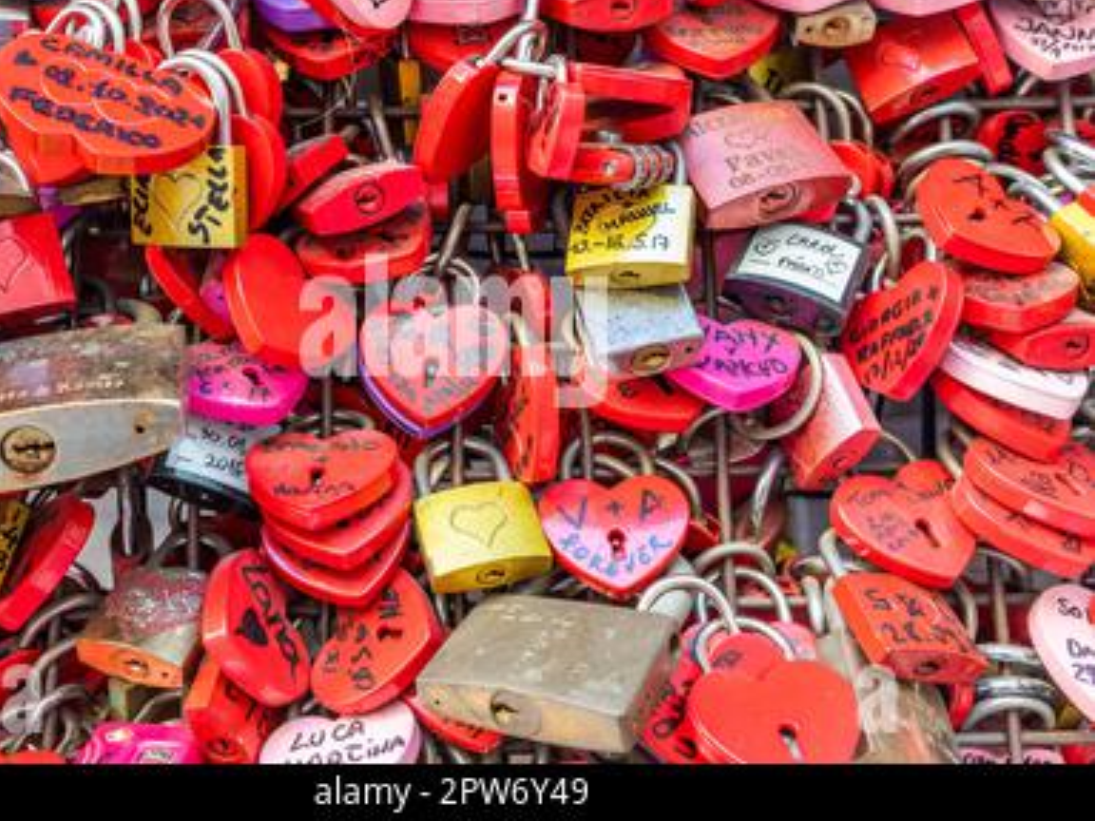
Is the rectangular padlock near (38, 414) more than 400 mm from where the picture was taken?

yes

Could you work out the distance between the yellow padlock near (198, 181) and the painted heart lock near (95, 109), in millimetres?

Roughly 40 mm in a straight line.

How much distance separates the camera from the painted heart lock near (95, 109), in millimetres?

The camera is 567 mm from the painted heart lock near (95, 109).

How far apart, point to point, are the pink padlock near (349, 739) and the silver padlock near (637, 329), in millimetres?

145 mm

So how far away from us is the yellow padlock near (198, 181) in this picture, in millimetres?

About 592 mm.

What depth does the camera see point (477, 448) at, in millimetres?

I'd say 622 mm.

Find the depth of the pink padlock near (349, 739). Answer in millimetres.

Roughly 567 mm from the viewpoint.

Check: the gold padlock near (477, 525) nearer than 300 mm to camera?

no

